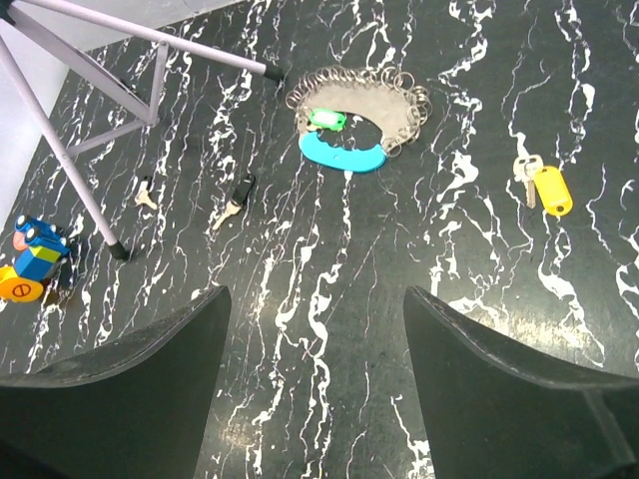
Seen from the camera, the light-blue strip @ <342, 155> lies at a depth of 46.2 cm.
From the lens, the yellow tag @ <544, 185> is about 35.3 cm away.
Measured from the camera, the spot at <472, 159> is 39.6 cm away.
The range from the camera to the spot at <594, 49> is 37.9 cm.
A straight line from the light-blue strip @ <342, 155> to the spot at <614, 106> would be 26.7 cm long.
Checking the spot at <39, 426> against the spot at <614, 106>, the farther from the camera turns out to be the spot at <614, 106>.
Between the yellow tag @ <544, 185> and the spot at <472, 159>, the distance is 7.3 cm.
